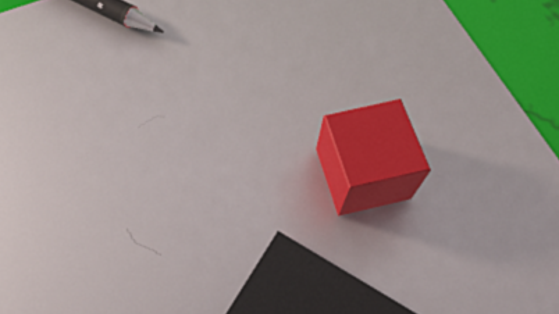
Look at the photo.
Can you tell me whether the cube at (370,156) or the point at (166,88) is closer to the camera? cube at (370,156)
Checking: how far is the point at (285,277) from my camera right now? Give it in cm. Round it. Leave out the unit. 23
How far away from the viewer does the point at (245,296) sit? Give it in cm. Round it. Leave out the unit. 22
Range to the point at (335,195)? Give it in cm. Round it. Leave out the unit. 24
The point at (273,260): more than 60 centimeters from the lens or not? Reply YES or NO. NO
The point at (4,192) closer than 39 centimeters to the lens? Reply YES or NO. YES
